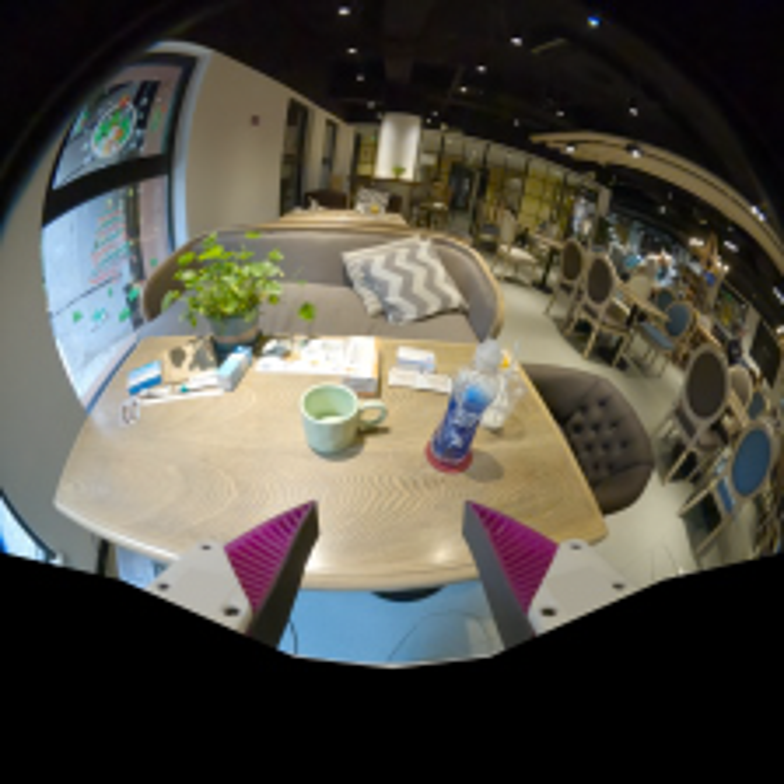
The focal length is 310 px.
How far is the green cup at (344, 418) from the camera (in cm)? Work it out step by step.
True size ≈ 10.7 cm
Edges: (344, 386), (344, 446)
Apparent size = 446 − 386 = 60 px
Depth = focal length × true size ÷ apparent size = 310 × 10.7 ÷ 60 = 55.3 cm
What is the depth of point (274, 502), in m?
0.43
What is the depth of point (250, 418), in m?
0.56
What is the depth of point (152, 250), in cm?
124.8
